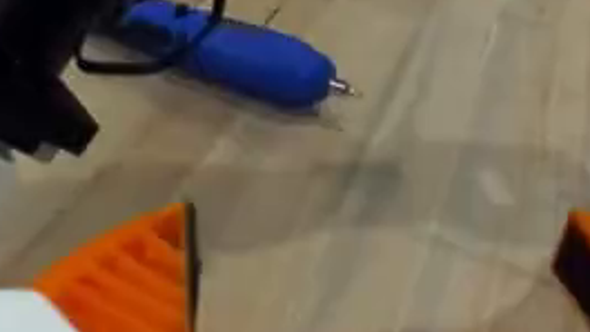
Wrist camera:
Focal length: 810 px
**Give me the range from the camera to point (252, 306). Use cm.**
40.8 cm

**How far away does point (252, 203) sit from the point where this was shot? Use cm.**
47.9 cm

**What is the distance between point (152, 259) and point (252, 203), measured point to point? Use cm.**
31.8 cm

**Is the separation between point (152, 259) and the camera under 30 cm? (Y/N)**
Y

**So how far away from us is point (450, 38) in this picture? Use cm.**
73.9 cm

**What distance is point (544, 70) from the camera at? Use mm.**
723 mm

